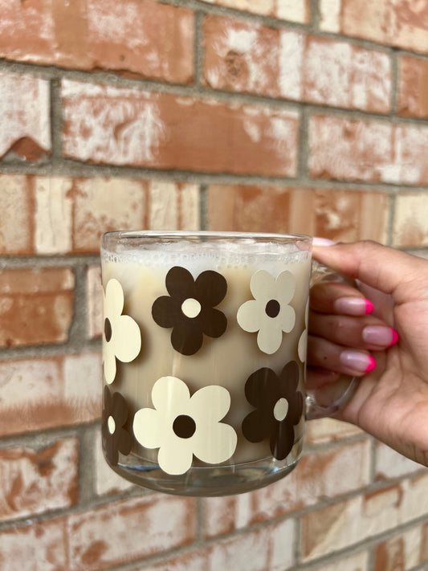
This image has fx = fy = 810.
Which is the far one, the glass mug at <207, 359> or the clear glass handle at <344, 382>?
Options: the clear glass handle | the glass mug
the clear glass handle
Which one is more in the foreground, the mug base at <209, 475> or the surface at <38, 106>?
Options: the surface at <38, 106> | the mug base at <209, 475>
the mug base at <209, 475>
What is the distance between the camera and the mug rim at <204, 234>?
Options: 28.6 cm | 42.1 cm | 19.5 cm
28.6 cm
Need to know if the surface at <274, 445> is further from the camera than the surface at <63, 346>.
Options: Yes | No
No
